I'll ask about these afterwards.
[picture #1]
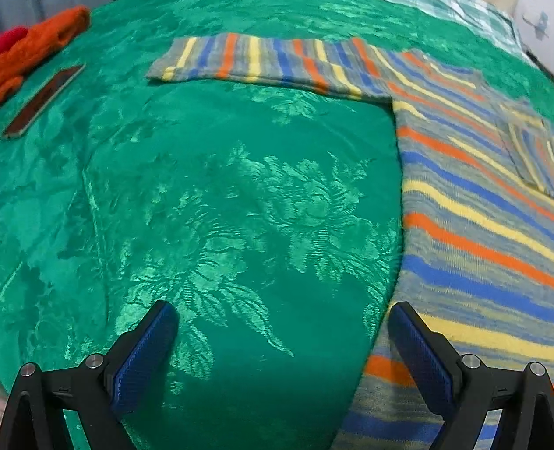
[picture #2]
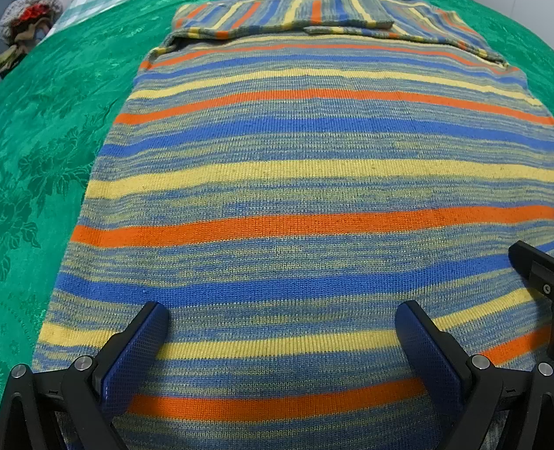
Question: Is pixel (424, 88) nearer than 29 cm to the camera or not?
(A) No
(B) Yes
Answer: (B)

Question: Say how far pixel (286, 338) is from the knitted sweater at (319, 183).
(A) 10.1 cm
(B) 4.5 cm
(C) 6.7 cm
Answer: (C)

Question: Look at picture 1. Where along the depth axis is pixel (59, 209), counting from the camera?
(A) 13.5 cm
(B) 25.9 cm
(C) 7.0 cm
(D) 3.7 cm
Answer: (A)

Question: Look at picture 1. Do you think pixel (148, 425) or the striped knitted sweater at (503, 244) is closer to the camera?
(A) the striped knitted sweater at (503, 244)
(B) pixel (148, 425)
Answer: (B)

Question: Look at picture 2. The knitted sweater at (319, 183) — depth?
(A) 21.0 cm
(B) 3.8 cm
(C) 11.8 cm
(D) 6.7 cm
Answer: (C)

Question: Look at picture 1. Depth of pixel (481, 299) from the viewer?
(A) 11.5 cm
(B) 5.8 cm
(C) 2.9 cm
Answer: (A)

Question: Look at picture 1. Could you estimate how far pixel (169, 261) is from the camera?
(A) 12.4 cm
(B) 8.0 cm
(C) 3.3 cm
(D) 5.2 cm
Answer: (A)

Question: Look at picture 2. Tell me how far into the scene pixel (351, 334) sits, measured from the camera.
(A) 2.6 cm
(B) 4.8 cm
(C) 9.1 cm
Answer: (C)

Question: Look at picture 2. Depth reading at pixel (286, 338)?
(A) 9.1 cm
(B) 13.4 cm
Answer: (A)

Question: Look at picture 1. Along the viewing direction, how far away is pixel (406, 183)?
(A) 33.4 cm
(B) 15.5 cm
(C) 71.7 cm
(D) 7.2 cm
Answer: (B)

